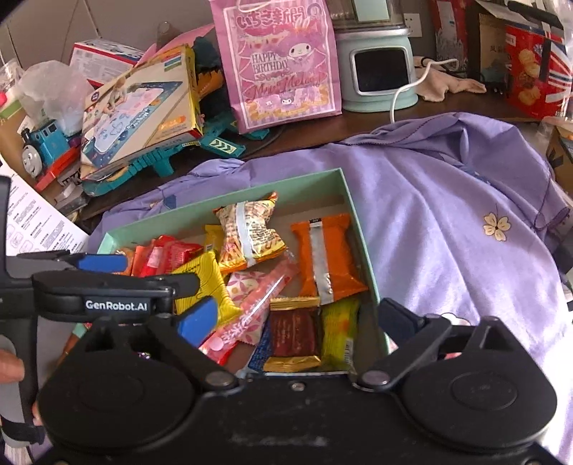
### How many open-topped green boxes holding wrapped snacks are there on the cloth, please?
There is one open-topped green box holding wrapped snacks.

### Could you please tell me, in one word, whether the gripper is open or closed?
Open

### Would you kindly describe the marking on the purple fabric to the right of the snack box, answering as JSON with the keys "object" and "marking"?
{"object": "purple fabric", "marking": "flower"}

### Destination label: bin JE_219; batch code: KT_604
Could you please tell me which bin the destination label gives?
The destination label gives bin JE_219.

### The cloth seen at column 448, row 221 from the surface at column 126, row 109, distance, in centimeters? Use a full sentence.
The distance separating the cloth seen at column 448, row 221 and the surface at column 126, row 109 is roughly 63cm.

